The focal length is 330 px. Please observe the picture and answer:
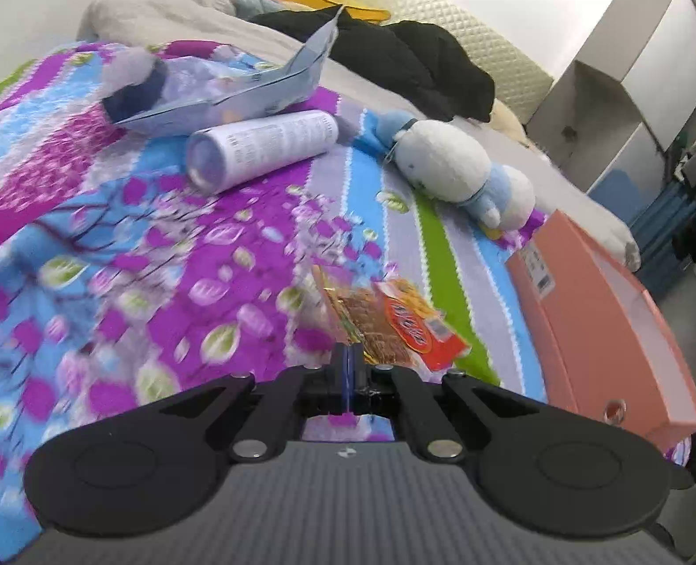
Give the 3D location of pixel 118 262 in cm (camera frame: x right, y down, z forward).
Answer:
(-14.1, -1.2, 16.8)

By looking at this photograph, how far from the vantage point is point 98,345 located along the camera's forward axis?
136 millimetres

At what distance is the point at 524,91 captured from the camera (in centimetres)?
155.3

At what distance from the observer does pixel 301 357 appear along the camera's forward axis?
0.196m

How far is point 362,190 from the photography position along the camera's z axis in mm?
378

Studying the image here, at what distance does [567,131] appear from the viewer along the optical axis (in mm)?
1726

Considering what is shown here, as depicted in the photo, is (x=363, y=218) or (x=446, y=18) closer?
(x=363, y=218)

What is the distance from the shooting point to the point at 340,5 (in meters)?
0.655

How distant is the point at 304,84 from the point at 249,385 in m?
0.309

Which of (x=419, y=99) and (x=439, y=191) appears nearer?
(x=439, y=191)

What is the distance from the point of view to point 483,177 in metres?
0.402

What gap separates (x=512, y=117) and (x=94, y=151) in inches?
52.02

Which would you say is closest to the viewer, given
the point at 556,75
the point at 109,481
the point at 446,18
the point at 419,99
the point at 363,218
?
the point at 109,481

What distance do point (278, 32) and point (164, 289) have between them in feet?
1.929

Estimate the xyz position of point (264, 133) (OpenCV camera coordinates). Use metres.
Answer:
(-0.077, -0.136, 0.273)

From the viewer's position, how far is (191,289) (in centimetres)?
18.2

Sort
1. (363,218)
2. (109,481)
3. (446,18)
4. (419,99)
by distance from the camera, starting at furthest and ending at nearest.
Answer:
(446,18), (419,99), (363,218), (109,481)

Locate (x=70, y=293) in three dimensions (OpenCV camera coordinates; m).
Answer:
(-0.156, 0.007, 0.137)

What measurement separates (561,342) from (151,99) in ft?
1.530

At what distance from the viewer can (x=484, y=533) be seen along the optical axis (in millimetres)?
37

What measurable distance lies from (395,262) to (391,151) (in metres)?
0.198

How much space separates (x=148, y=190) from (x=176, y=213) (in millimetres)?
30
